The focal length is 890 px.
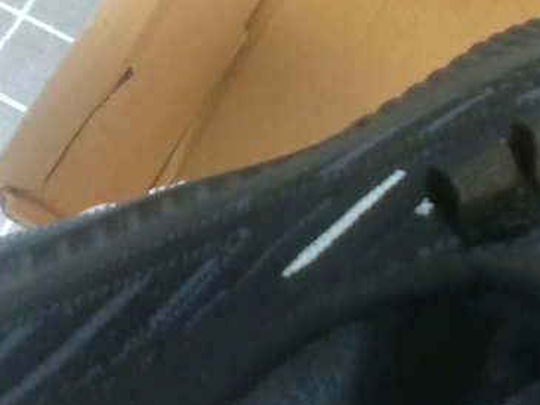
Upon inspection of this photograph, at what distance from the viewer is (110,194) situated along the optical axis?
338mm

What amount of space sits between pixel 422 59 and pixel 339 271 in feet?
1.01

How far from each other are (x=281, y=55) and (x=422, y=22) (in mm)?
66

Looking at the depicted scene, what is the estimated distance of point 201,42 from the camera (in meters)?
0.36

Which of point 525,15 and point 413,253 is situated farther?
point 525,15

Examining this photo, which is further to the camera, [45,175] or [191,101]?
[191,101]

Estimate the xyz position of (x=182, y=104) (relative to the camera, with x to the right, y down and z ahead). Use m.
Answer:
(-0.037, -0.041, 0.376)

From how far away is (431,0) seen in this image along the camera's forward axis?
40.5 centimetres

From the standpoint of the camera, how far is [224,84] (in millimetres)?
404

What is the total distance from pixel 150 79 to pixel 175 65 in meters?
0.02

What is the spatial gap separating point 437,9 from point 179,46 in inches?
5.08

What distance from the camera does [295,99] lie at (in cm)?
40.0

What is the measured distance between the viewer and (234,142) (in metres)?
0.40

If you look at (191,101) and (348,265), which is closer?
(348,265)

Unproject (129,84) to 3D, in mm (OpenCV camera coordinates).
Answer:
(-49, -42, 316)

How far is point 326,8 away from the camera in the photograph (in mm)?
409

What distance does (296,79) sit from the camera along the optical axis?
1.321ft

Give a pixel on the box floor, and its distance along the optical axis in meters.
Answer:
(335, 24), 0.407 meters
